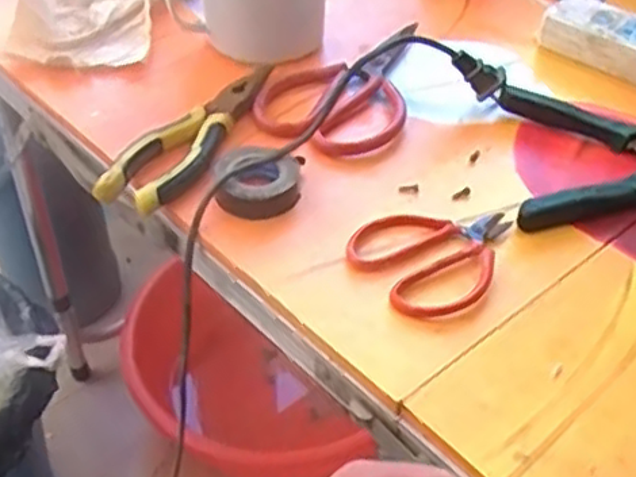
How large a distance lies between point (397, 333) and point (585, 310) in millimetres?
109

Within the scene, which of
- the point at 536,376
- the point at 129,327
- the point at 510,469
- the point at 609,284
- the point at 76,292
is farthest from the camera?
the point at 76,292

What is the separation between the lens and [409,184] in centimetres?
54.2

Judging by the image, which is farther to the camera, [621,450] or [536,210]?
[536,210]

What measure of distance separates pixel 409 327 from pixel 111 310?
0.77 metres

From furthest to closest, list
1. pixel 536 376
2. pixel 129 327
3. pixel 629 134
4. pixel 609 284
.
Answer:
1. pixel 129 327
2. pixel 629 134
3. pixel 609 284
4. pixel 536 376

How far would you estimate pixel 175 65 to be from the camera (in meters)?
0.65

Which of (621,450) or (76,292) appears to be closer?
(621,450)

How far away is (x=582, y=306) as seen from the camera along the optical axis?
0.47m

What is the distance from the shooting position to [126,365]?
1.00 metres

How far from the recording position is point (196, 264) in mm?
525

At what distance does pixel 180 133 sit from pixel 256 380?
2.042ft

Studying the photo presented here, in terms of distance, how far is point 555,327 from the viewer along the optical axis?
0.45m

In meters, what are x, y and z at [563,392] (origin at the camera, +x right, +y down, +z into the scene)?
(0.125, 0.079, 0.423)

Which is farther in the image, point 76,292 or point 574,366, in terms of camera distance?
point 76,292

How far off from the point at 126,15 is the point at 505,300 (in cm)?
40.5

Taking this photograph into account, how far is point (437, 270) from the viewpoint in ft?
1.58

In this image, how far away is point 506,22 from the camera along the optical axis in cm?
71.0

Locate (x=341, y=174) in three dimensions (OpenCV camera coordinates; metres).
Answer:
(0.016, -0.043, 0.549)

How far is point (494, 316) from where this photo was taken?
459 mm

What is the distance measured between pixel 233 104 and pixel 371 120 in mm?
101

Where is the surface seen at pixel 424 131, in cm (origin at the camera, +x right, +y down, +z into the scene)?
(7.6, -7.6, 58.7)

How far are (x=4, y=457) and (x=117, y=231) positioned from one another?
1.724 feet
